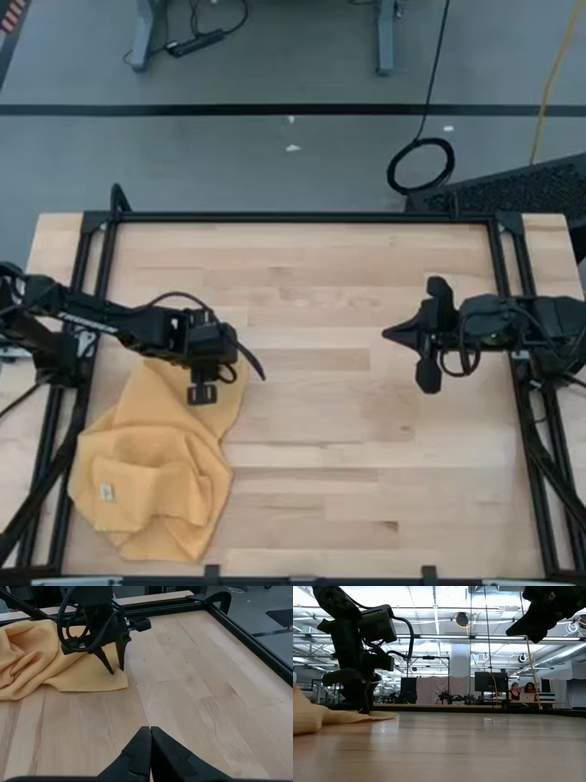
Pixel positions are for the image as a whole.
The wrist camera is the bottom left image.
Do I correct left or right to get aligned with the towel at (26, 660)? I'd say left.
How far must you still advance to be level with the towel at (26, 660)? Looks like 0.338 metres.
